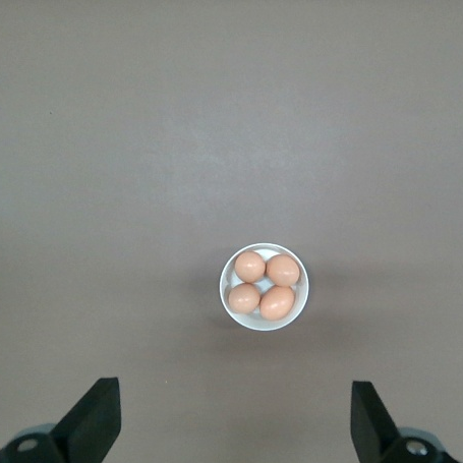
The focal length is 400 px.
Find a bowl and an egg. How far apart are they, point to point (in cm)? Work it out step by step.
Bowl: at (268, 249), depth: about 55.2 cm
Egg: at (277, 302), depth: about 52.8 cm
Difference in the image plane: about 7.2 cm
Depth difference = 55.2 - 52.8 = 2.4 cm
Distance = sqrt(difference in the image plane^2 + depth difference^2) = sqrt(7.2^2 + 2.4^2) = 7.6 cm
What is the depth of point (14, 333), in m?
0.57
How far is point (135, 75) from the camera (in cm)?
54.3
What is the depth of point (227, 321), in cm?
58.0
